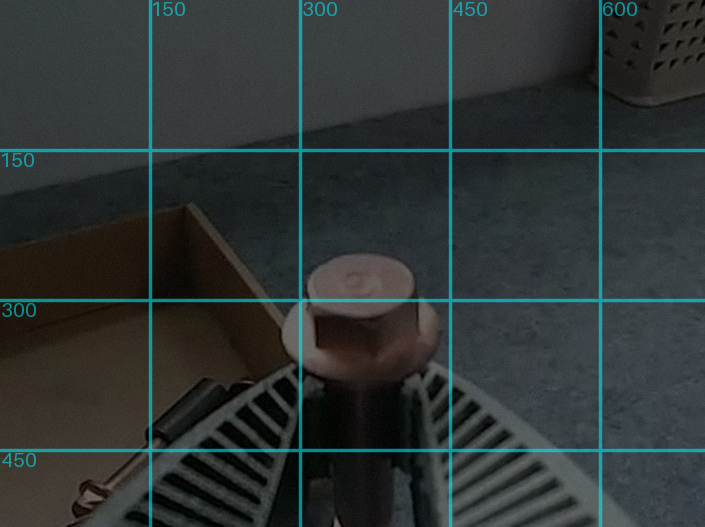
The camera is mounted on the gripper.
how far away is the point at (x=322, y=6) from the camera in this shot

The point at (x=322, y=6) sits about 52.0 centimetres away.

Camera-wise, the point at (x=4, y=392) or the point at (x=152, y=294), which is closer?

It looks like the point at (x=4, y=392) is nearer.

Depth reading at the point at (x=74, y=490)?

The point at (x=74, y=490) sits about 31.4 centimetres away.

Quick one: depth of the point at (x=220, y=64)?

The point at (x=220, y=64) sits about 50.6 centimetres away.

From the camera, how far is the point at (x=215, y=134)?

About 53.1 centimetres.

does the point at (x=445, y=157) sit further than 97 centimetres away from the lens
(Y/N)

N.

